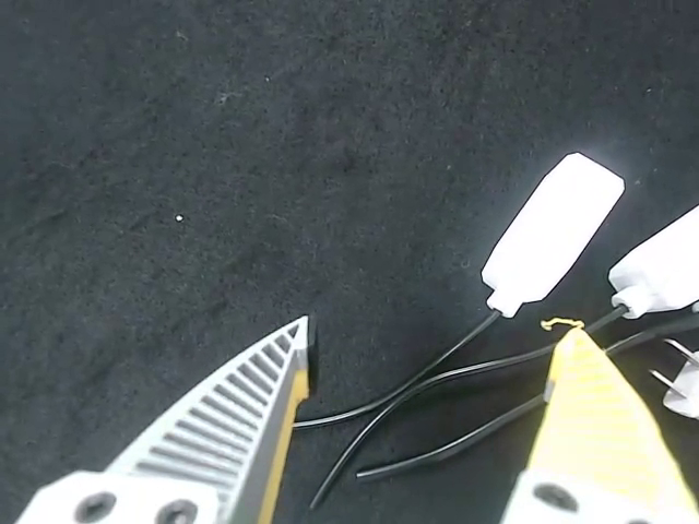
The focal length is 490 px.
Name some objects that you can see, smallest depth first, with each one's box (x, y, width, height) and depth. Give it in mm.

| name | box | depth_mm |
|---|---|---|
| white plastic connector | [482, 153, 143, 165] | 162 |
| white plastic connector | [608, 206, 91, 113] | 163 |
| white plastic connector | [651, 340, 48, 79] | 173 |
| black cable | [294, 311, 206, 118] | 180 |

